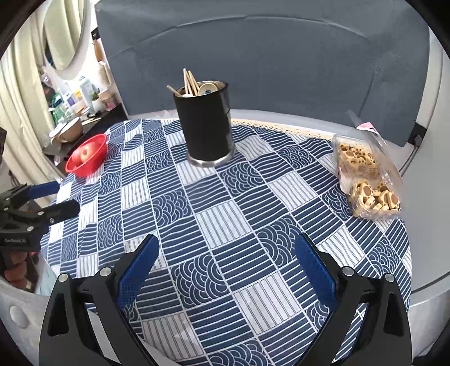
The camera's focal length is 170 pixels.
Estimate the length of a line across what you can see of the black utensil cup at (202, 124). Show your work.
Real span ≈ 9.7 cm
Edges: (181, 127), (230, 121)
Apparent span = √((230 − 181)² + (127 − 121)²) = 49 px
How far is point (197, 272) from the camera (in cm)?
23.3
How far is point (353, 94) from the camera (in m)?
0.336
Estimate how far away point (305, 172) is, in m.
0.334
